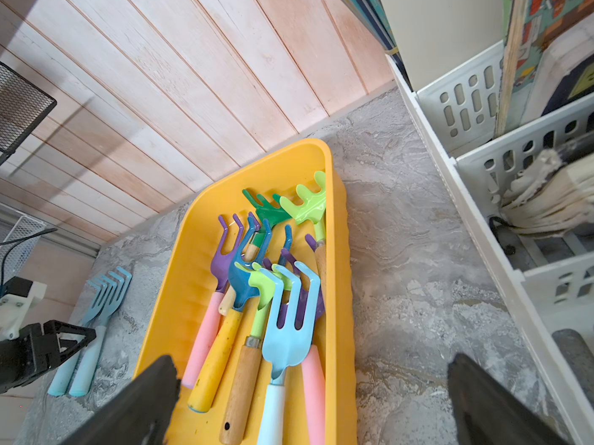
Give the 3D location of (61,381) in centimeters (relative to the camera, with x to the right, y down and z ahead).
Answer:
(-41.4, 26.0, 54.1)

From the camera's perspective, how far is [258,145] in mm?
546

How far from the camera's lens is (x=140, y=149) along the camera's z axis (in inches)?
22.34

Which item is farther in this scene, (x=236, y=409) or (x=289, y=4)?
(x=289, y=4)

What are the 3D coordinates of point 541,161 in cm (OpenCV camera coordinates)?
(9.8, -2.3, 10.6)

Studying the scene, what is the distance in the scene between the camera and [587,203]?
9.3 centimetres

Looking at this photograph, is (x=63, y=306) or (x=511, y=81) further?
(x=63, y=306)

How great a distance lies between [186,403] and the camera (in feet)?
1.129

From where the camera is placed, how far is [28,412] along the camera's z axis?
64.3cm

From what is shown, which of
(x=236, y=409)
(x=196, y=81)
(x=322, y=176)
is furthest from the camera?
(x=196, y=81)

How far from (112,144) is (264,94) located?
0.316m

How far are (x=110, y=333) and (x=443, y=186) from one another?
2.058ft

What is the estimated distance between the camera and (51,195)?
0.677m

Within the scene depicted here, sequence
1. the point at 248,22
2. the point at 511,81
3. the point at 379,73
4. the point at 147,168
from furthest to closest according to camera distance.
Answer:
1. the point at 147,168
2. the point at 379,73
3. the point at 248,22
4. the point at 511,81

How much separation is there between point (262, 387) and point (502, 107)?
0.309 meters

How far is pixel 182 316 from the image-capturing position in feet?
1.228

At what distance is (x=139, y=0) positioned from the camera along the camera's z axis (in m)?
0.369

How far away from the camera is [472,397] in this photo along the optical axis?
0.077 meters

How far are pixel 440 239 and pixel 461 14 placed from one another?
0.558 feet

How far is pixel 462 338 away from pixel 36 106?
0.624 meters

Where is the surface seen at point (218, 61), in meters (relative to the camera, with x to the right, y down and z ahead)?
(-0.117, -0.229, 0.430)

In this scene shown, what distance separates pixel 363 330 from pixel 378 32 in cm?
25.3

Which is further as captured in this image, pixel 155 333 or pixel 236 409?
pixel 155 333
